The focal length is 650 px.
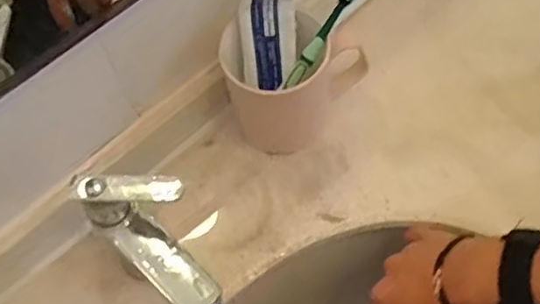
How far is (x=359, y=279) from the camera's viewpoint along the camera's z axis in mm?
653

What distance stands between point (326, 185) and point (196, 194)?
0.11 metres

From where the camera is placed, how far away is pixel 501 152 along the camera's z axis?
1.829 ft

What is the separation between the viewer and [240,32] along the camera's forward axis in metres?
0.51

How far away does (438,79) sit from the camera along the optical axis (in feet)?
1.95

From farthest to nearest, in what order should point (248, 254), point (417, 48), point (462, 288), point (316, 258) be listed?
point (316, 258), point (417, 48), point (248, 254), point (462, 288)

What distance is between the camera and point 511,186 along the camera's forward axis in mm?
546

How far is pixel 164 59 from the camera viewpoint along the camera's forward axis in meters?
0.53

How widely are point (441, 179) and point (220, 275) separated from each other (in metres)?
0.20

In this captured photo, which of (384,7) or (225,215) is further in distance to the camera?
(384,7)

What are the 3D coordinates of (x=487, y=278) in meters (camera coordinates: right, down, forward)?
(0.141, 0.081, 0.415)

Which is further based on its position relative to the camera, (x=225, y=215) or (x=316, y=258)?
(x=316, y=258)

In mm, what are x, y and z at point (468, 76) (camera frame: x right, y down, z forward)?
(184, -70, 591)

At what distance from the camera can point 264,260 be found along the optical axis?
530 millimetres

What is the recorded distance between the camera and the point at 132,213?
0.45 m

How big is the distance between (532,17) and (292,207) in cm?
29.8

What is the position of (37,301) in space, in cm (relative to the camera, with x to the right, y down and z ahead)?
(-18.0, 11.6, 51.5)

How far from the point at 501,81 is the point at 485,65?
0.02 metres

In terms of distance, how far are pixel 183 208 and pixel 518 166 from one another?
11.39 inches

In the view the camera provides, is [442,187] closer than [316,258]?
Yes

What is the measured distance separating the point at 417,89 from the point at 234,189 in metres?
0.19

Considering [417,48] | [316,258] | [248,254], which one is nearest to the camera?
[248,254]

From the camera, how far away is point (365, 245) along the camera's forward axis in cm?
65.3
